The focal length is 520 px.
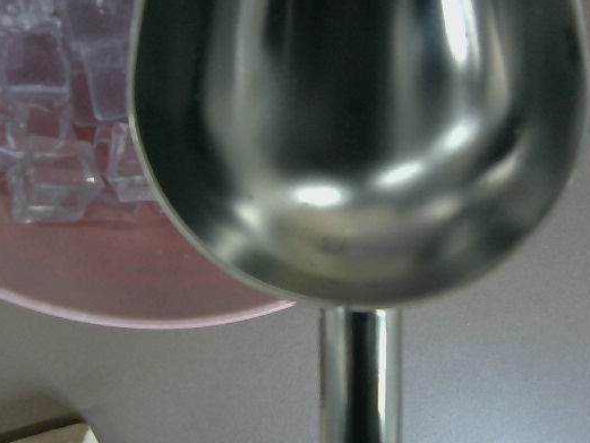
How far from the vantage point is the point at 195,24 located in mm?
124

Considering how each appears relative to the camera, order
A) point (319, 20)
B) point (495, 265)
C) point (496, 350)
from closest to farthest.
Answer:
point (495, 265) → point (319, 20) → point (496, 350)

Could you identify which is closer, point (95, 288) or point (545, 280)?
point (95, 288)

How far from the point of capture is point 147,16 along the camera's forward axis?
0.369ft

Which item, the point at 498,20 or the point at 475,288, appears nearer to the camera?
the point at 498,20

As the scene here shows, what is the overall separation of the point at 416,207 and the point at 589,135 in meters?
0.184

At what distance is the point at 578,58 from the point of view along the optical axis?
12.0cm

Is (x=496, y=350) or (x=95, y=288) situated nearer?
(x=95, y=288)

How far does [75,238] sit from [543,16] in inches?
6.06

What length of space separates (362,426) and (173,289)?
0.291 ft

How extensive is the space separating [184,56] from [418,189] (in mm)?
65

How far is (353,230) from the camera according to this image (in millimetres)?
128

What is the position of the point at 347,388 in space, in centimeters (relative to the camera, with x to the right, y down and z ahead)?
(1.0, 3.2, 10.0)

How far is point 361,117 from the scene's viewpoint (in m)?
0.135

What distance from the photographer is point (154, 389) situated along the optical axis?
0.285 metres

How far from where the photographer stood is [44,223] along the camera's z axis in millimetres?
175

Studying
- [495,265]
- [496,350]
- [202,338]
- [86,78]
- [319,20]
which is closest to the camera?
[495,265]

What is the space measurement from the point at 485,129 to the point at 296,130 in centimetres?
4.7

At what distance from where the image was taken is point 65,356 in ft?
0.888

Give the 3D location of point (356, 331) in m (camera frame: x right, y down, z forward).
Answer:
(0.012, 0.021, 0.101)

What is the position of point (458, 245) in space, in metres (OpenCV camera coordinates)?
(0.038, 0.006, 0.122)

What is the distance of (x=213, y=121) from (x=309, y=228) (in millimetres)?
35

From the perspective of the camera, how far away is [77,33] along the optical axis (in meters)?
0.156
